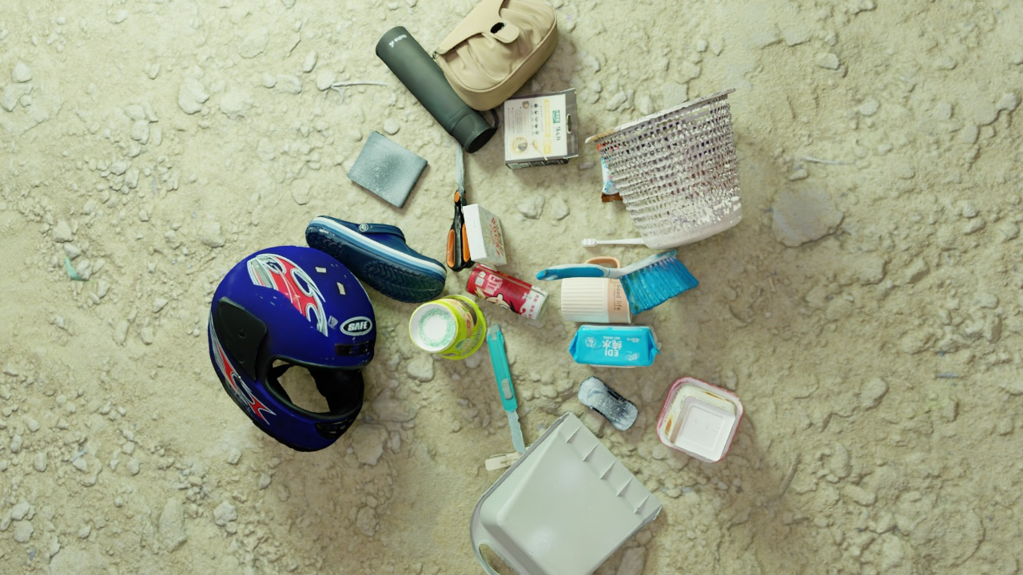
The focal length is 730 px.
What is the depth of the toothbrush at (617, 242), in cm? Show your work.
Edges: (580, 243), (646, 242)
Real size parallel to the image plane ≈ 10.6 cm
Apparent size = sqrt((646 - 580)^2 + (243 - 242)^2) = 66 px
Distance from the camera = focal length * real size / apparent size = 730 * 10.6 / 66 = 117.2 cm
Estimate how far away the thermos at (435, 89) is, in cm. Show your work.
Edges: (384, 35), (485, 144)
Real size parallel to the image plane ≈ 25.4 cm
Apparent size = sqrt((485 - 384)^2 + (144 - 35)^2) = 149 px
Distance from the camera = focal length * real size / apparent size = 730 * 25.4 / 149 = 124.4 cm
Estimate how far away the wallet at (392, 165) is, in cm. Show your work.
Edges: (359, 152), (415, 184)
Real size parallel to the image plane ≈ 11.2 cm
Apparent size = sqrt((415 - 359)^2 + (184 - 152)^2) = 64 px
Distance from the camera = focal length * real size / apparent size = 730 * 11.2 / 64 = 127.7 cm
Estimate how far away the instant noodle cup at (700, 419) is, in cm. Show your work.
Edges: (662, 406), (735, 434)
Real size parallel to the image plane ≈ 11.7 cm
Apparent size = sqrt((735 - 662)^2 + (434 - 406)^2) = 78 px
Distance from the camera = focal length * real size / apparent size = 730 * 11.7 / 78 = 109.5 cm
